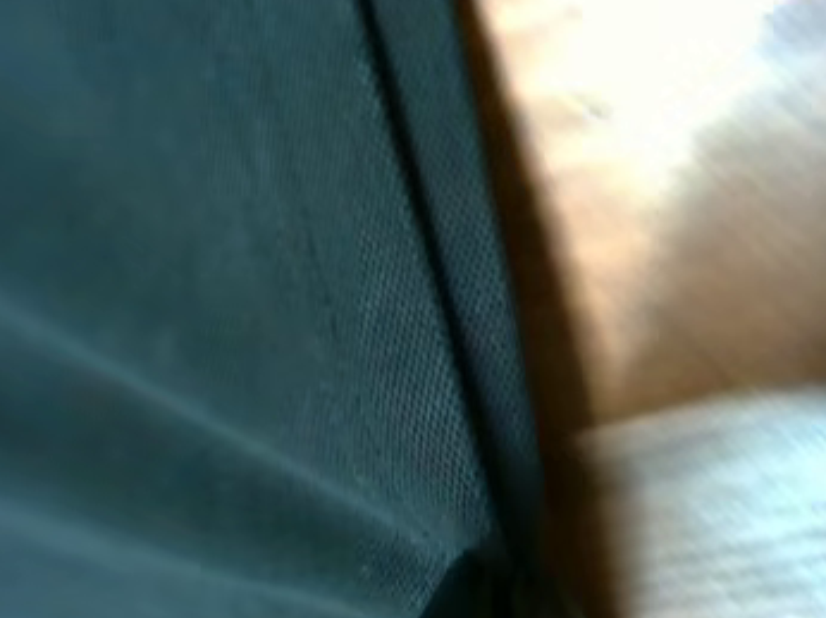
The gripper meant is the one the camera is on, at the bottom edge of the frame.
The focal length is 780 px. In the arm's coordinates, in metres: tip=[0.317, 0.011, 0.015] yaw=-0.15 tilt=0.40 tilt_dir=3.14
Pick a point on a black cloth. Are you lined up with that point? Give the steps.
Black cloth: at (137, 423)
Where the gripper would land: (565, 477)
Offset right in the picture ≈ -0.091 m
Offset up in the picture ≈ -0.017 m (measured in the arm's xy plane; from this camera angle, the point appears above the landing spot)
Picture right, in the arm's axes = (cos(yaw), sin(yaw)) = (cos(-0.15), sin(-0.15)) = (0.989, -0.149)
Picture up, in the arm's axes = (-sin(yaw), cos(yaw)) = (0.149, 0.989)
Move = offset right · picture right + offset up · picture up = -0.091 · (0.989, -0.149) + (-0.017) · (0.149, 0.989) = (-0.093, -0.003) m
New position = tip + move = (0.317, 0.011) + (-0.093, -0.003) = (0.224, 0.008) m
Length of the move = √((-0.093)² + (-0.003)²) = 0.093 m
Lined up (within 0.02 m)? 0.093 ≥ 0.02, so no
